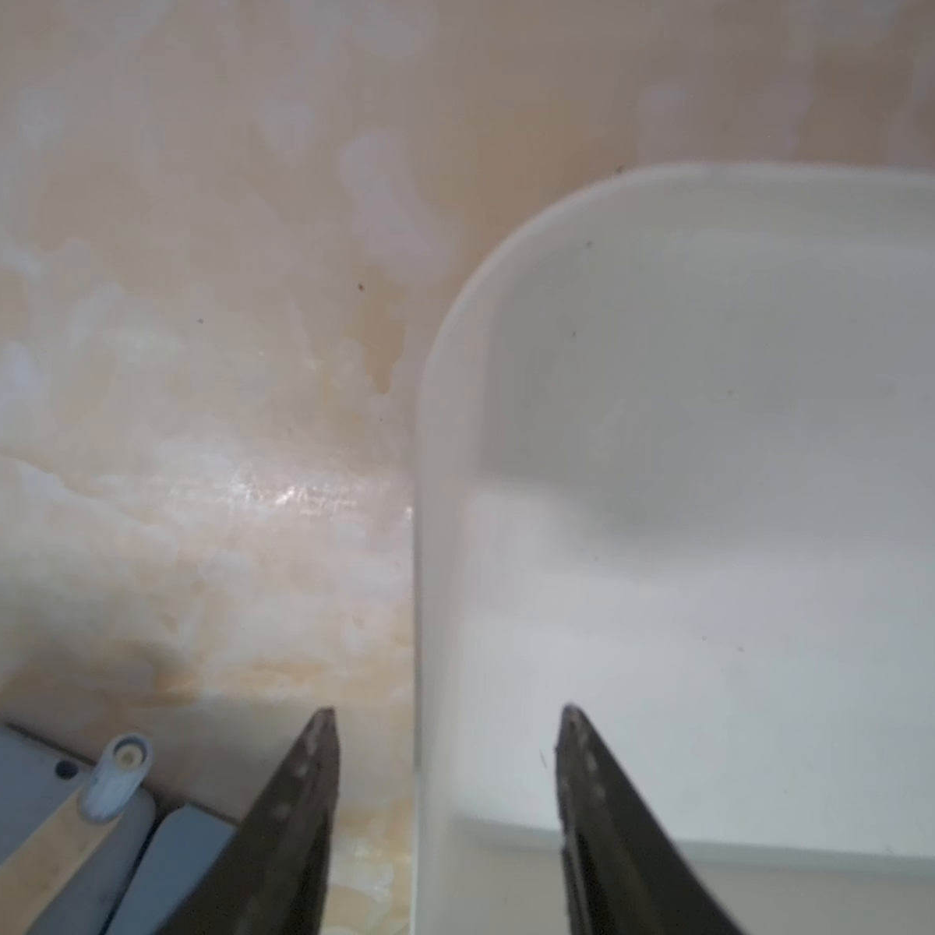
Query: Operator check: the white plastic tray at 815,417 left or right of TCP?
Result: right
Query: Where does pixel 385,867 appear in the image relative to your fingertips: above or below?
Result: below
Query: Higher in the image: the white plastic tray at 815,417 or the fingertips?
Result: the white plastic tray at 815,417
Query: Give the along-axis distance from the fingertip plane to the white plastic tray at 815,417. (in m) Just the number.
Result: 0.030
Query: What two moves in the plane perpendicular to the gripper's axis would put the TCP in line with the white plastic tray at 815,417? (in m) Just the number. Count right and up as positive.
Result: [0.069, 0.049]
